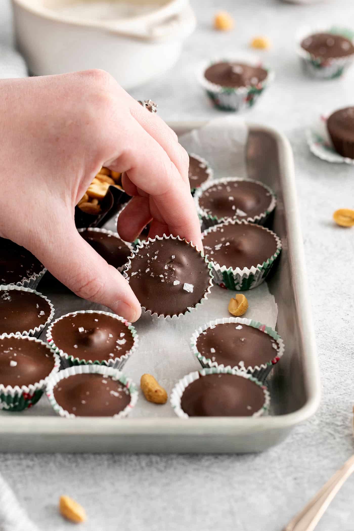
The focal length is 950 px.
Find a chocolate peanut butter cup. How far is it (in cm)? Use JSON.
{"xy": [220, 395], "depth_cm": 42.1}
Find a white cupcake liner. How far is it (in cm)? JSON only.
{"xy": [213, 371], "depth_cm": 43.8}
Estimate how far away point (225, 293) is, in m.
0.515
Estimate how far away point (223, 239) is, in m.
0.525
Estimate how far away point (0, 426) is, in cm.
39.9
